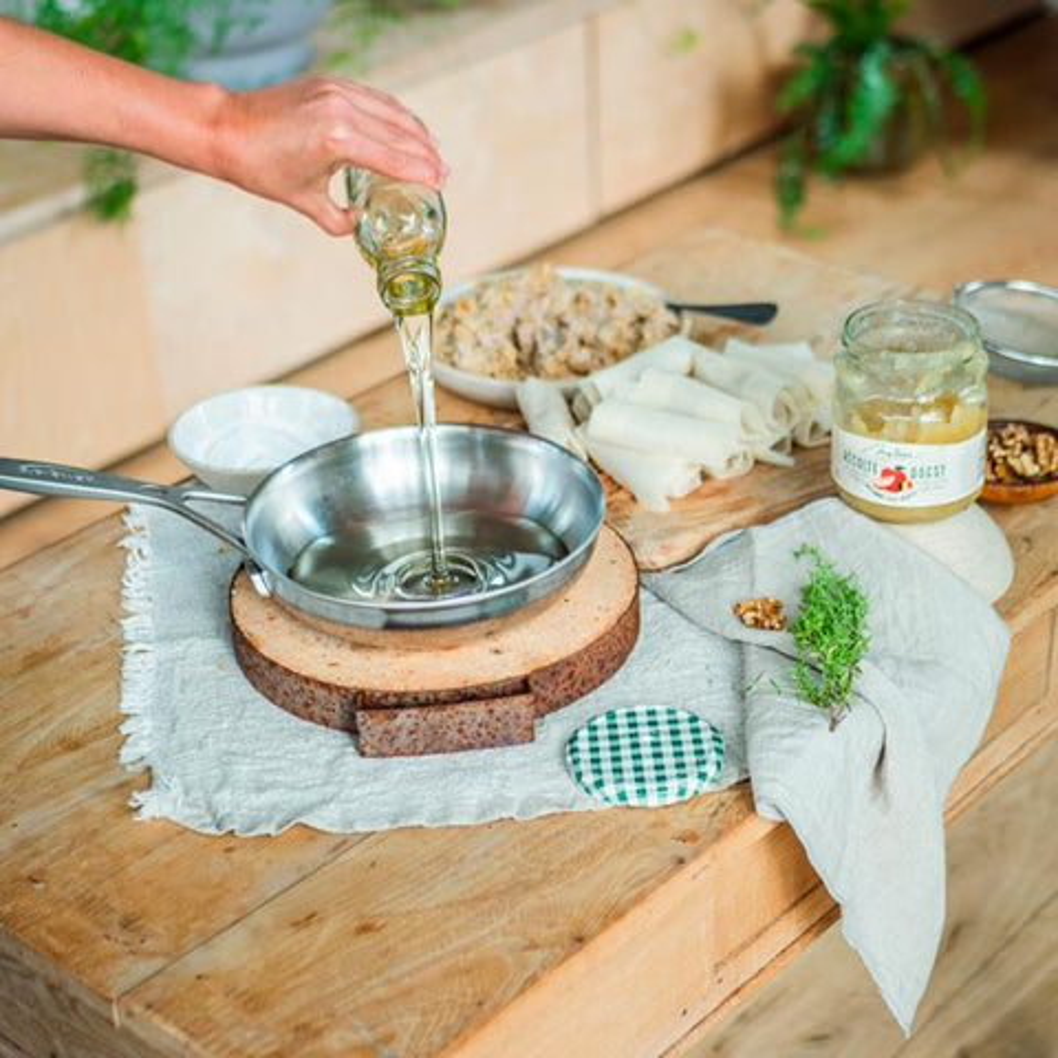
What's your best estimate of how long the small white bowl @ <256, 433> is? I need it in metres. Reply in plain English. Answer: 0.13 m end to end.
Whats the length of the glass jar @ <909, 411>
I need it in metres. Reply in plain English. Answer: around 0.14 m
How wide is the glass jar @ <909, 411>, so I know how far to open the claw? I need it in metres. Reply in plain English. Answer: Approximately 0.10 m.
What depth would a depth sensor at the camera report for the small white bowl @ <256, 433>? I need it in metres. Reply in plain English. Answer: Around 1.96 m.
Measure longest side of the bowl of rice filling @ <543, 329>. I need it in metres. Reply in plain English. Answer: 0.18 m.
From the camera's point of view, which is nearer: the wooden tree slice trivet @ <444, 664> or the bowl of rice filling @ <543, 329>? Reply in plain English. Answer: the wooden tree slice trivet
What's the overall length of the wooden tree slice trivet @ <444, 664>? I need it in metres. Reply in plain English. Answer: Probably 0.23 m.
